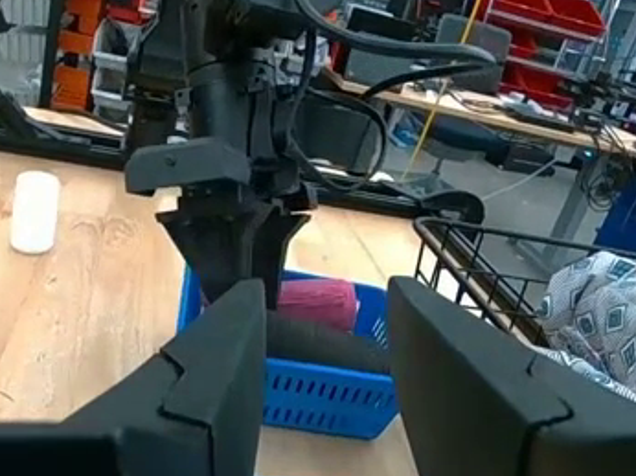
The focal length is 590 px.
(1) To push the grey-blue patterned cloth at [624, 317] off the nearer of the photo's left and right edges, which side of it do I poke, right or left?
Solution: Left
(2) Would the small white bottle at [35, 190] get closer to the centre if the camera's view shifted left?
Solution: Yes
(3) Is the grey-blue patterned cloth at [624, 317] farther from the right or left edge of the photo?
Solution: Left
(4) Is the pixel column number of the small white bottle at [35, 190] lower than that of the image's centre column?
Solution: Yes
